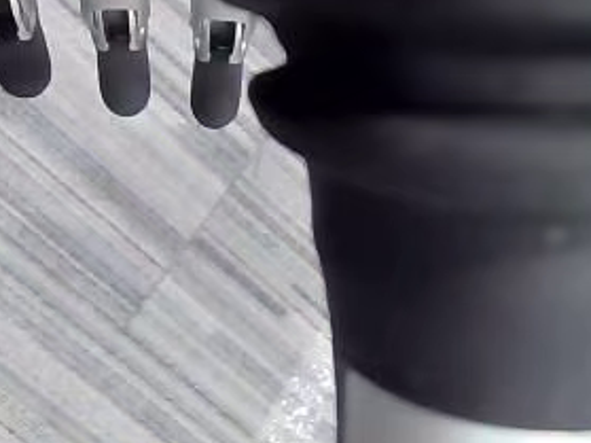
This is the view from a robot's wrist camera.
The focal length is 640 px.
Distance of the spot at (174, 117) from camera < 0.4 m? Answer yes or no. No
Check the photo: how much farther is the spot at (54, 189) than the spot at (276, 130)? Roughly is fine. 0.50 m
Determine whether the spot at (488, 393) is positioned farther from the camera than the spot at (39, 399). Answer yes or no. No
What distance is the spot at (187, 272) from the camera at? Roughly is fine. 0.64 m
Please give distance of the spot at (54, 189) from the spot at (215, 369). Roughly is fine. 0.24 m
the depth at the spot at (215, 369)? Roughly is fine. 0.65 m
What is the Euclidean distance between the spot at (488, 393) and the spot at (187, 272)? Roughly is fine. 0.59 m
